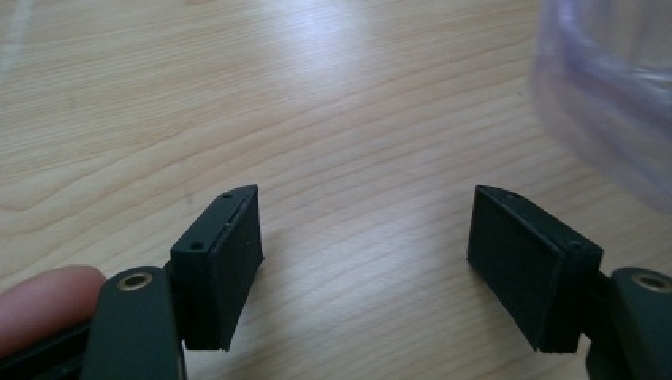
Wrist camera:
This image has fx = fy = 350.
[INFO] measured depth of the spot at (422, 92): 15 cm
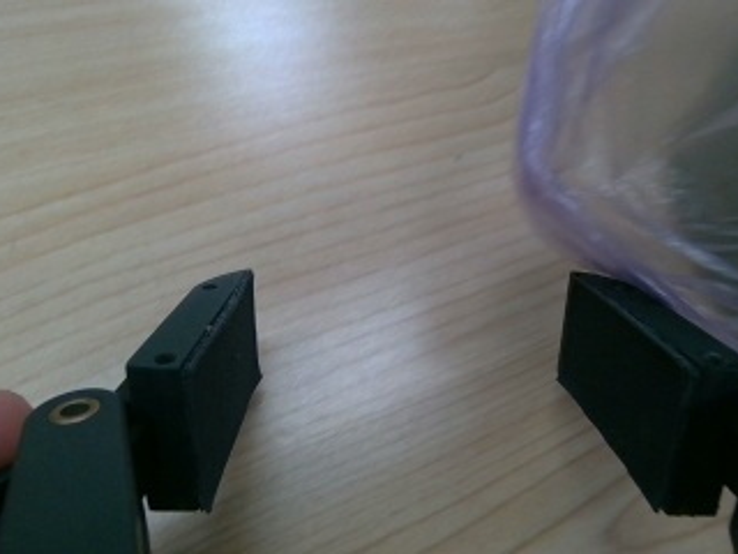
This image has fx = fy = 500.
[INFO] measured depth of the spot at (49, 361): 11 cm
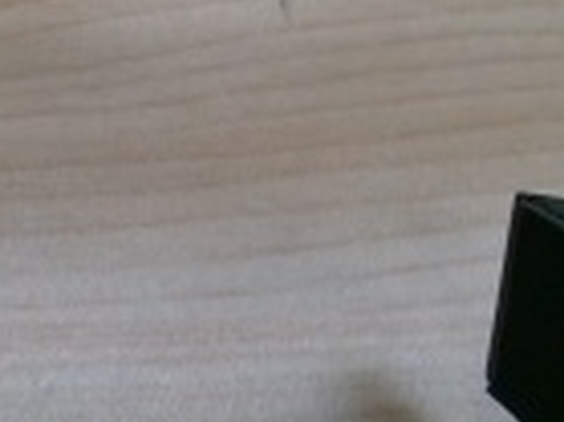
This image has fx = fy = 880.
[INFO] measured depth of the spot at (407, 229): 13 cm
